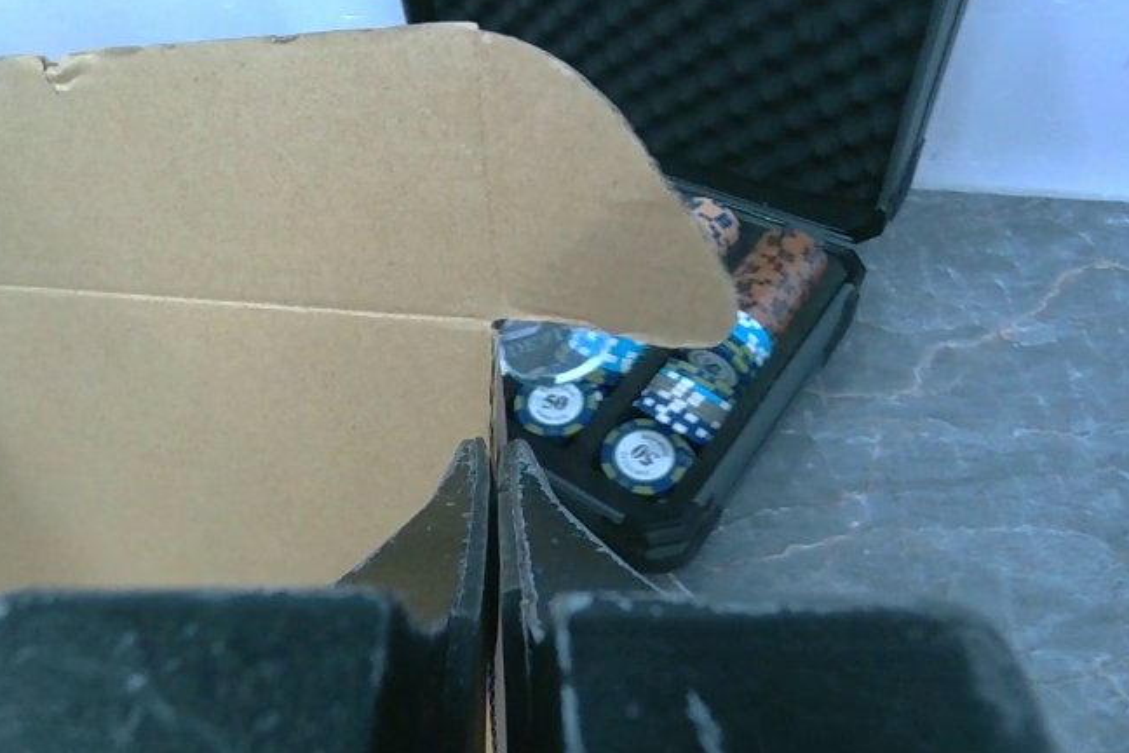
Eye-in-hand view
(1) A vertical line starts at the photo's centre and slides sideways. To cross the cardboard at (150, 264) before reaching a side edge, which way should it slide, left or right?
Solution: left
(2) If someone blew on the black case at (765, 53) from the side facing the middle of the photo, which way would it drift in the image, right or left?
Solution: right
